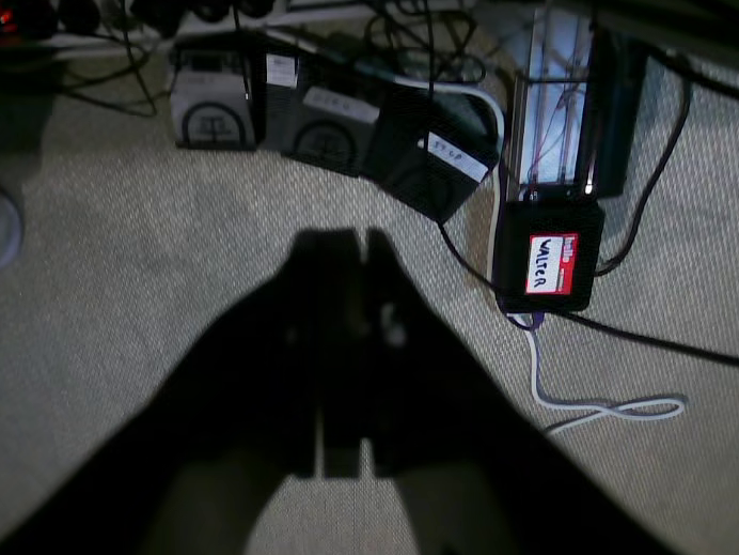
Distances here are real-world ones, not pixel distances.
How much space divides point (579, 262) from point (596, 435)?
1.617ft

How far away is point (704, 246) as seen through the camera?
2.797 ft

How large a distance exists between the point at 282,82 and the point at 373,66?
0.10 metres

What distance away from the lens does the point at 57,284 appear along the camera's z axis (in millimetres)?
844

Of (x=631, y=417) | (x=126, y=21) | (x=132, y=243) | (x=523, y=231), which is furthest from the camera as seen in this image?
(x=631, y=417)

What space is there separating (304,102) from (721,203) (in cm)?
58.5

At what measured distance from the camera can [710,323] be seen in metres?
0.92

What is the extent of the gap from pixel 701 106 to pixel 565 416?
1.752 ft

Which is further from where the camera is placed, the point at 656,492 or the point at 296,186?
the point at 656,492

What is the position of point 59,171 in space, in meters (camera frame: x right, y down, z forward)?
(-0.416, -0.141, 0.757)

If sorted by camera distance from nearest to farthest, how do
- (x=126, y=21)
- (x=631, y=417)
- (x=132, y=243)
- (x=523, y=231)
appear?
1. (x=126, y=21)
2. (x=523, y=231)
3. (x=132, y=243)
4. (x=631, y=417)

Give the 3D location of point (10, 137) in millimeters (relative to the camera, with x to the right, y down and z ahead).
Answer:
(-469, -182, 734)

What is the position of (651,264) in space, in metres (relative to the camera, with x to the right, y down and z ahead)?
(0.408, -0.017, 0.868)

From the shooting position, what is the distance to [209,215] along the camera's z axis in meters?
0.79

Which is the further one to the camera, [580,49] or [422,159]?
[422,159]

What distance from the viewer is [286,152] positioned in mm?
695

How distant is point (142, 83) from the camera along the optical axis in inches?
27.50

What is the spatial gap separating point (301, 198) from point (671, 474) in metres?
0.85

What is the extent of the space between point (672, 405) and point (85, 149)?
3.258ft

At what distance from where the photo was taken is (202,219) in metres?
0.79

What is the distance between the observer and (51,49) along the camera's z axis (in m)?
0.59

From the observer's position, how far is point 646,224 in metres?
0.84

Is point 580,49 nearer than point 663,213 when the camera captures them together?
Yes
